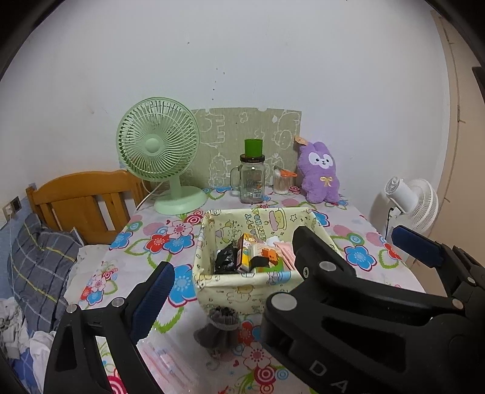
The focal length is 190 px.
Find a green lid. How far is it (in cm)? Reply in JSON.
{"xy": [253, 147], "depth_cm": 49.2}
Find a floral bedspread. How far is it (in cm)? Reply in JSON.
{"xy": [152, 238], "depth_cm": 41.0}
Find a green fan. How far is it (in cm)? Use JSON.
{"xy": [157, 136], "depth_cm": 35.9}
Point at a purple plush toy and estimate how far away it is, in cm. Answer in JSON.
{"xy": [320, 184], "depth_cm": 54.5}
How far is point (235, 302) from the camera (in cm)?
22.3
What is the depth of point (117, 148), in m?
0.367
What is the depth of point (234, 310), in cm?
22.0
